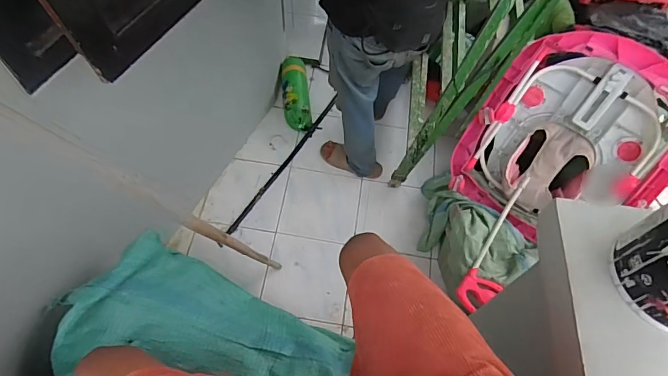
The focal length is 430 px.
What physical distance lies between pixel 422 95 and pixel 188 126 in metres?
0.94

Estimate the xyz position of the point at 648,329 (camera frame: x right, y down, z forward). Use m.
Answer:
(0.465, 0.209, 0.632)

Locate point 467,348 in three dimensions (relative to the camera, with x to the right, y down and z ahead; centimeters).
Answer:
(15.2, 18.2, 48.6)

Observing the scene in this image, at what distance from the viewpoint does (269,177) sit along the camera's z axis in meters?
1.74

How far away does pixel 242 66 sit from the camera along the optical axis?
66.64 inches

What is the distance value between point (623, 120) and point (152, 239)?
4.712ft

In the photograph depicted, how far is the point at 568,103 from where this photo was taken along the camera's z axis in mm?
1391

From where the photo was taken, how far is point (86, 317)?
0.92m

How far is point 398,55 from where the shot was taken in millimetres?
1250

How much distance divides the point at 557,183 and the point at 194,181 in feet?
4.16

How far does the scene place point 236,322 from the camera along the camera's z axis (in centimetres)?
110.7

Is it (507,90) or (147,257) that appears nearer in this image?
(147,257)

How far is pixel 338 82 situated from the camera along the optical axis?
1434mm

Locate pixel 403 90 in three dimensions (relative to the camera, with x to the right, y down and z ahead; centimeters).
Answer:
(31.6, -44.0, 193.8)

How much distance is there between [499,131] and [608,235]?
0.83 m

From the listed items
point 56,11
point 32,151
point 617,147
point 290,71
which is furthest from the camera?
point 290,71

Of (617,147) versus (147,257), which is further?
(617,147)

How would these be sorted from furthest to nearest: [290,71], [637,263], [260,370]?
[290,71]
[260,370]
[637,263]

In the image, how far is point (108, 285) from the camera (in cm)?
96.3

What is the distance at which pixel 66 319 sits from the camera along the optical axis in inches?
35.27

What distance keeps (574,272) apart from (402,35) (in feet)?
2.35

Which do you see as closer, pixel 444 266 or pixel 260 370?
pixel 260 370

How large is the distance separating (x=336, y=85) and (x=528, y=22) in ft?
1.99
